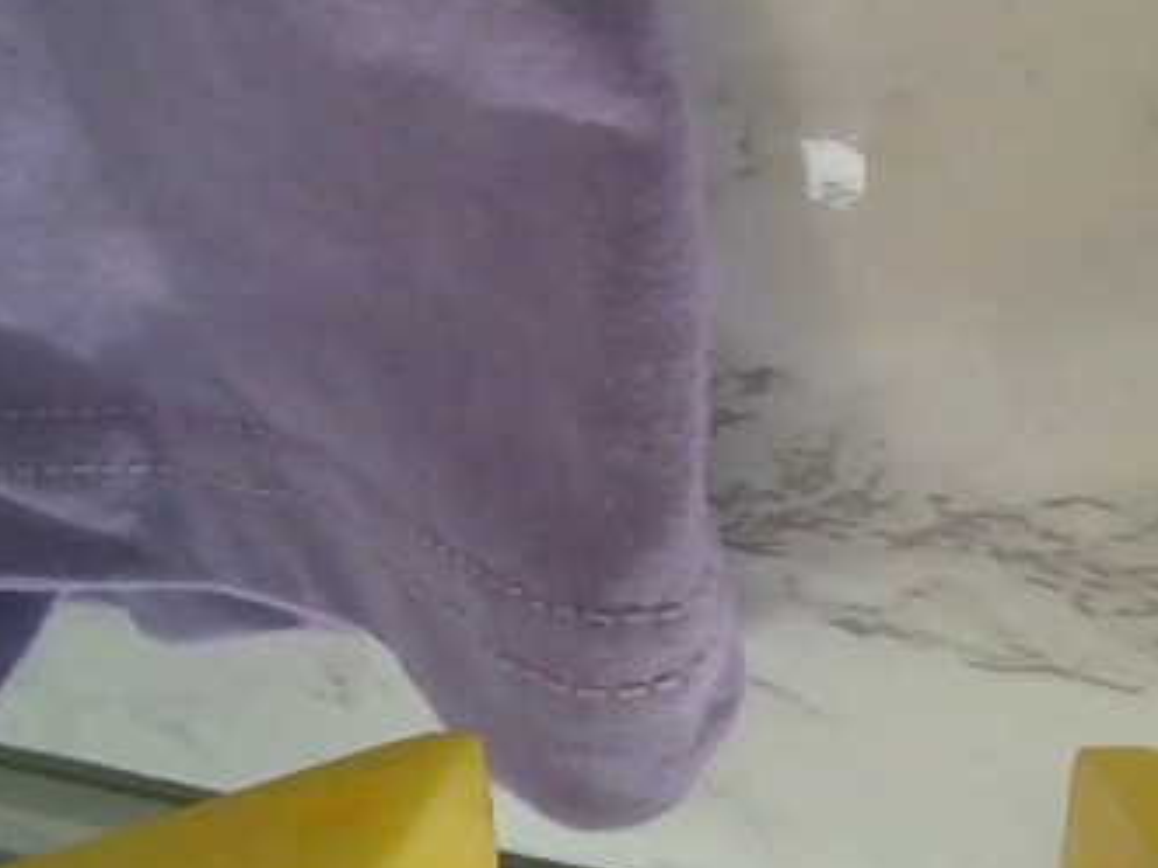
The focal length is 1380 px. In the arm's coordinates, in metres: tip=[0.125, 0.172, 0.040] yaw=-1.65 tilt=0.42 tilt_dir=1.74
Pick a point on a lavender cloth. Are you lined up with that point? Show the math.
Lavender cloth: at (180, 222)
Going straight down, the gripper lands at: (929, 532)
Gap right in the image ≈ -0.075 m
Gap up in the image ≈ 0.017 m
Image right, in the arm's axes = (cos(yaw), sin(yaw)) = (cos(-1.65), sin(-1.65)) = (-0.079, -0.997)
Image up, in the arm's axes = (-sin(yaw), cos(yaw)) = (0.997, -0.079)
Move = gap right × image right + gap up × image up = -0.075 × (-0.079, -0.997) + 0.017 × (0.997, -0.079) = (0.023, 0.073) m
New position = tip + move = (0.125, 0.172) + (0.023, 0.073) = (0.148, 0.245) m
Distance to move = √(0.023² + 0.073²) = 0.077 m
Lined up (within 0.02 m)? 0.077 ≥ 0.02, so no
